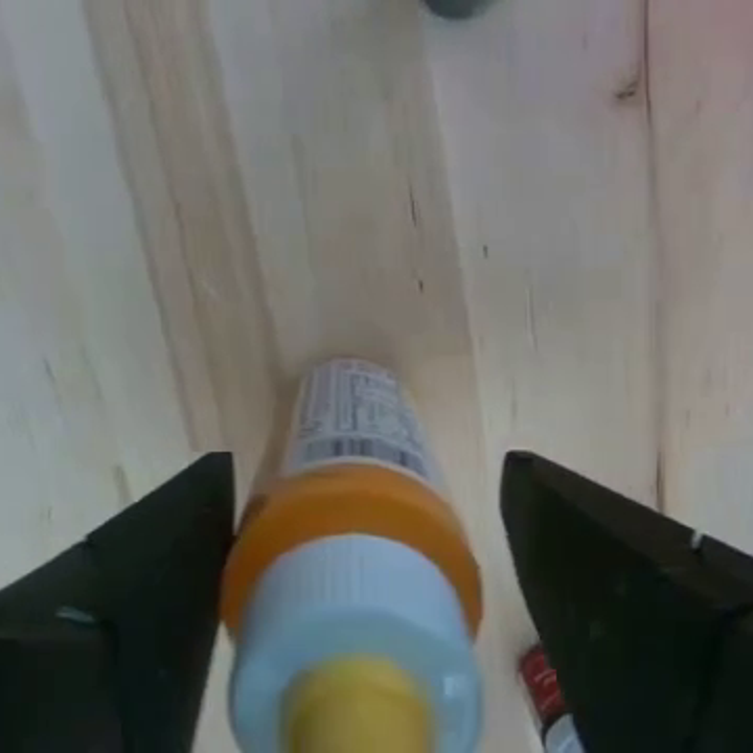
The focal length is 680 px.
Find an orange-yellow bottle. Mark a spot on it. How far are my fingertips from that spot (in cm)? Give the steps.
Where the fingertips would meet: pixel (385, 491), depth ≈ 10.9 cm
Orange-yellow bottle: pixel (352, 576), depth ≈ 7.0 cm
Ahead = object depth - fingertip depth = 7.0 - 10.9 = -3.9 cm
Right of the fingertips ≈ -0.7 cm
Down from the fingertips ≈ 0.2 cm
Total distance = √(ahead² + right² + down²) = √((-3.9)² + (-0.7)² + 0.2²) = 4.0 cm
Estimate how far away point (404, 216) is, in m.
0.15
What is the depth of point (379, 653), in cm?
6.5
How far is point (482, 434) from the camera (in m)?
0.16
